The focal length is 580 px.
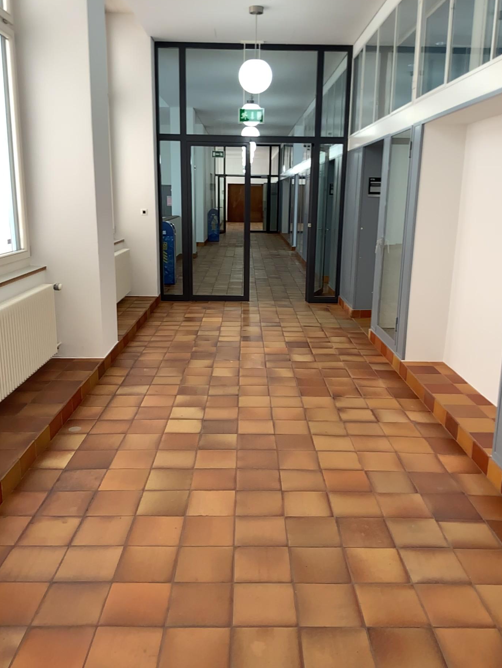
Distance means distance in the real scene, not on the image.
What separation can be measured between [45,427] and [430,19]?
4092 mm

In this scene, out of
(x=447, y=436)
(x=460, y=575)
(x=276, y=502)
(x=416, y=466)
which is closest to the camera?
(x=460, y=575)

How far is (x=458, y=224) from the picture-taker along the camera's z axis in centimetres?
483

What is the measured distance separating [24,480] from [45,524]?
1.59 feet

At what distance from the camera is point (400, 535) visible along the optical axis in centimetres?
278

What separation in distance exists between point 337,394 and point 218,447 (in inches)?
52.2

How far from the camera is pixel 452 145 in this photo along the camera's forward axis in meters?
4.69

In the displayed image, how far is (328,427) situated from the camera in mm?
4022

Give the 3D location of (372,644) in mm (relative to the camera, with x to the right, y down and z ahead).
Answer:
(438, 1117, 2104)

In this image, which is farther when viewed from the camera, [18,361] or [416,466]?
[18,361]

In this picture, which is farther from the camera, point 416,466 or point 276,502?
point 416,466

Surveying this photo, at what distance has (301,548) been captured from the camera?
2.66m

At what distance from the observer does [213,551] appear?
2622mm

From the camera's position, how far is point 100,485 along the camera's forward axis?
3.18 meters

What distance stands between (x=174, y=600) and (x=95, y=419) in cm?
198

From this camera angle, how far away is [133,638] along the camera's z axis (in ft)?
6.90

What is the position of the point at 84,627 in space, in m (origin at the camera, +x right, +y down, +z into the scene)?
(-0.61, 1.08, 2.16)

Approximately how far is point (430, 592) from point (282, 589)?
61cm

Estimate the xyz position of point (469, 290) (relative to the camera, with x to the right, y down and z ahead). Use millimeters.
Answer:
(1775, -354, 4726)

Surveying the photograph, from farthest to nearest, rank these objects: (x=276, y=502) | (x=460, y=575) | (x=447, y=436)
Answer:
(x=447, y=436), (x=276, y=502), (x=460, y=575)

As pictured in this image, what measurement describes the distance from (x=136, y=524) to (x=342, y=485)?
1139 millimetres

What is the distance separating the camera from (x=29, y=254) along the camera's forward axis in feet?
15.9

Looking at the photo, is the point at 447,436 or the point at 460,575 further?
the point at 447,436
